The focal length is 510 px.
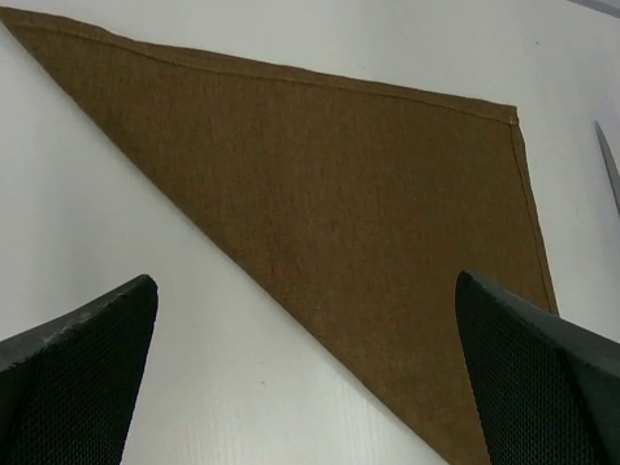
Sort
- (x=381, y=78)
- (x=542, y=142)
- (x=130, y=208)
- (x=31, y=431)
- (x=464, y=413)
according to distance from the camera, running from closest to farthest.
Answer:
(x=31, y=431) → (x=130, y=208) → (x=464, y=413) → (x=381, y=78) → (x=542, y=142)

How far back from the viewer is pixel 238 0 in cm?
40.2

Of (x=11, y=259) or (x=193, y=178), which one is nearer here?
(x=11, y=259)

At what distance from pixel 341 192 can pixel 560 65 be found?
371mm

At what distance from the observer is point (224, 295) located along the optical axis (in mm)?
342

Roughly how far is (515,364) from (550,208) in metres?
0.468

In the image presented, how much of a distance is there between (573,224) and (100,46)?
0.479m

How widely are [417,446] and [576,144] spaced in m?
0.389

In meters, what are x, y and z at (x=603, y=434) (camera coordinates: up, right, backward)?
(-0.030, 0.043, -0.075)

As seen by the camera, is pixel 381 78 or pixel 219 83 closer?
pixel 219 83

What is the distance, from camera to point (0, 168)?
296mm

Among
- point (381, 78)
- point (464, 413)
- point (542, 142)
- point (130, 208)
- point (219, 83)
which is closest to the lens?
point (130, 208)

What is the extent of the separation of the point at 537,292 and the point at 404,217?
0.535 ft

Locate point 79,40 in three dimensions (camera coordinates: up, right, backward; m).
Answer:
(0.127, -0.153, -0.332)

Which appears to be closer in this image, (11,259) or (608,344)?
(608,344)

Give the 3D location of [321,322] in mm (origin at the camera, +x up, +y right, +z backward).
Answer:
(-65, 8, -369)

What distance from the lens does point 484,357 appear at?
126 mm

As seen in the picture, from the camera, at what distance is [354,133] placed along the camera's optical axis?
424 mm

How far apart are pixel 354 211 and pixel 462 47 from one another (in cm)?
23.9

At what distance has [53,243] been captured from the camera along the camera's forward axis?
0.986 ft

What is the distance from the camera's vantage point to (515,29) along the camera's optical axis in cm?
56.9

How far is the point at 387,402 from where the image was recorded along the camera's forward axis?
379mm

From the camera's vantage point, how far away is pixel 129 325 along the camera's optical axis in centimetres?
12.7
